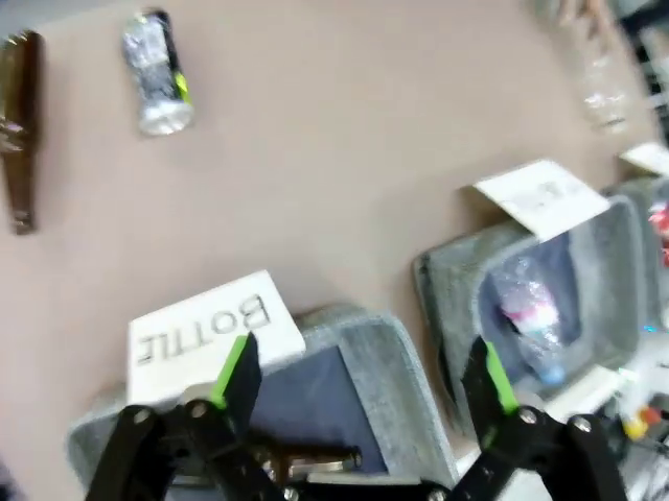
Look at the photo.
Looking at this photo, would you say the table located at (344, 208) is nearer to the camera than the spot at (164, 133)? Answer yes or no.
no
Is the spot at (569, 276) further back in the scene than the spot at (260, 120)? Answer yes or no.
yes
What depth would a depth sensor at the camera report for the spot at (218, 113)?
0.331 metres
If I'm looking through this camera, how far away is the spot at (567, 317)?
0.458 metres
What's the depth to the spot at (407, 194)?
0.389 metres
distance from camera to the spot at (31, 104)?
0.249 metres
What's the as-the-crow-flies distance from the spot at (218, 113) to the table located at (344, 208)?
0.153 metres
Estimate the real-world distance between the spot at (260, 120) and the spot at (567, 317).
0.466 metres
